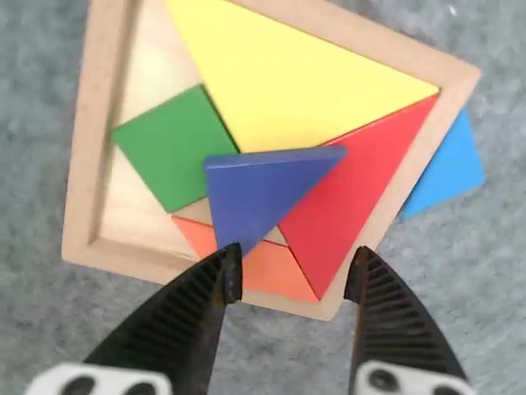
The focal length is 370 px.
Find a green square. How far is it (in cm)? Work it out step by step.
Position in the image: (168, 152)
Endpoints: (154, 108), (204, 196)
Apparent size = sqrt((204 - 154)^2 + (196 - 108)^2) = 101 px
Physical size: about 3.6 cm
Distance = focal length * physical size / apparent size = 370 * 3.6 / 101 = 13.2 cm
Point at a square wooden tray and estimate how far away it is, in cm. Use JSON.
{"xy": [96, 123], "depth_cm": 12.9}
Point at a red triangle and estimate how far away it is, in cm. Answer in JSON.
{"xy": [353, 197], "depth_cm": 14.7}
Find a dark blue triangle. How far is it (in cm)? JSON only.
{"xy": [255, 188], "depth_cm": 13.4}
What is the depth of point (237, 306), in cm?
18.4
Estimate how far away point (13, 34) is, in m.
0.119
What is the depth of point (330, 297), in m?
0.174
